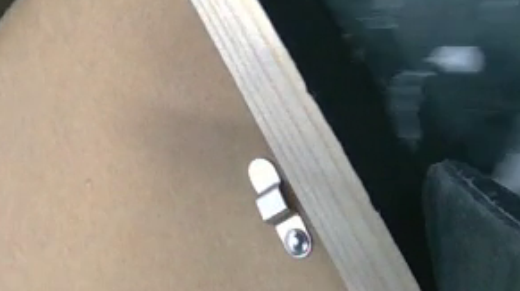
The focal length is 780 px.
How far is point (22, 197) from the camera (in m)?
0.239
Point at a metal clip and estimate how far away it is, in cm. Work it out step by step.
Pixel: (281, 218)
Edges: (252, 161), (303, 258)
Size in pixels = sqrt((303 - 252)^2 + (258 - 161)^2) = 110 px
True size ≈ 2.4 cm
Distance = focal length * true size / size in pixels = 780 * 2.4 / 110 = 17.0 cm
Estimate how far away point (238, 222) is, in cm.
18.4
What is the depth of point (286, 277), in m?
0.177
